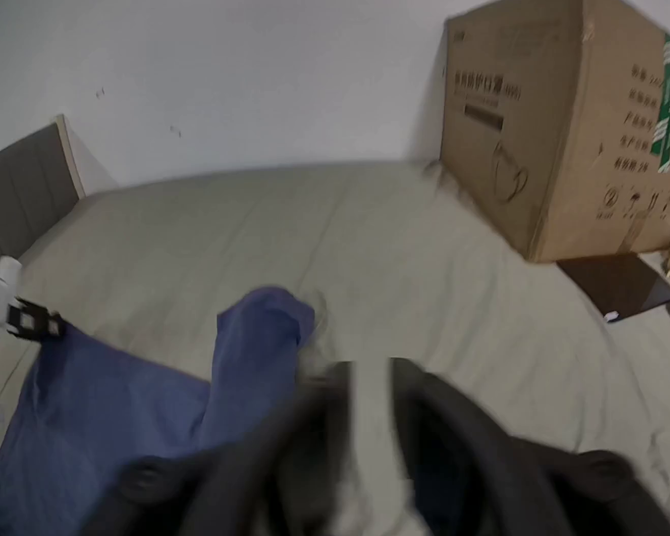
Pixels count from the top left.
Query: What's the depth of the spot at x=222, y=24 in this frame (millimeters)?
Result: Close to 643 mm.
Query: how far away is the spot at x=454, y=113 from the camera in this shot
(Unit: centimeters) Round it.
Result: About 72 cm from the camera.
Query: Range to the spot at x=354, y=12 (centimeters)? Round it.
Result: 63 cm, roughly.
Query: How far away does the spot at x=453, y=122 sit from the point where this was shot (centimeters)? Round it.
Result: It's about 73 cm away.
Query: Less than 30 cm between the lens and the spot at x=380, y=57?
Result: No.
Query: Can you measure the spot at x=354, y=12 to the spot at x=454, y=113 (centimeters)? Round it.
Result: Just about 44 cm.
